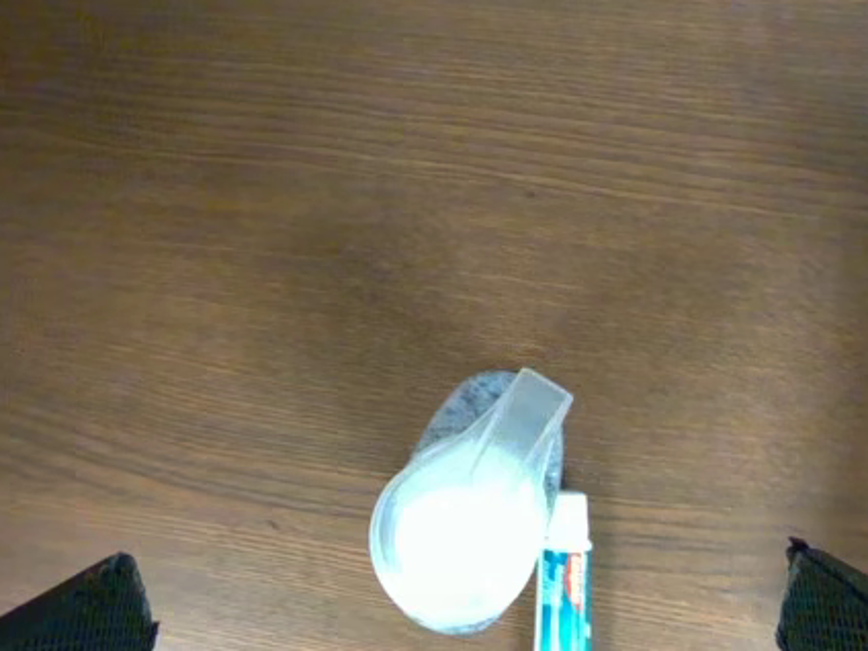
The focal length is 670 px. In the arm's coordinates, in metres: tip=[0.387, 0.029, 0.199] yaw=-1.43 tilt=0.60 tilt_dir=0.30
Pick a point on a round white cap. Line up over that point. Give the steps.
Round white cap: at (566, 537)
Going straight down, the gripper lands at: (487, 545)
Error right in the picture ≈ 0.021 m
Error up in the picture ≈ -0.018 m
Picture right, in the arm's axes = (cos(yaw), sin(yaw)) = (cos(-1.43), sin(-1.43)) = (0.140, -0.990)
Picture up, in the arm's axes = (-sin(yaw), cos(yaw)) = (0.990, 0.140)
Move = error right × picture right + error up × picture up = 0.021 × (0.140, -0.990) + (-0.018) × (0.990, 0.140) = (-0.015, -0.023) m
Goal = tip + move = (0.387, 0.029) + (-0.015, -0.023) = (0.372, 0.006) m
Length of the move = √((-0.015)² + (-0.023)²) = 0.027 m
Lined up to begin with (within 0.02 m)? 0.027 ≥ 0.02, so no
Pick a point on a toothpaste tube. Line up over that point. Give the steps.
Toothpaste tube: at (561, 635)
Going straight down, the gripper lands at: (487, 545)
Error right in the picture ≈ 0.019 m
Error up in the picture ≈ -0.058 m
Picture right, in the arm's axes = (cos(yaw), sin(yaw)) = (cos(-1.43), sin(-1.43)) = (0.140, -0.990)
Picture up, in the arm's axes = (-sin(yaw), cos(yaw)) = (0.990, 0.140)
Move = error right × picture right + error up × picture up = 0.019 × (0.140, -0.990) + (-0.058) × (0.990, 0.140) = (-0.055, -0.027) m
Goal = tip + move = (0.387, 0.029) + (-0.055, -0.027) = (0.332, 0.002) m
Length of the move = √((-0.055)² + (-0.027)²) = 0.061 m
Lined up to begin with (within 0.02 m)? 0.061 ≥ 0.02, so no
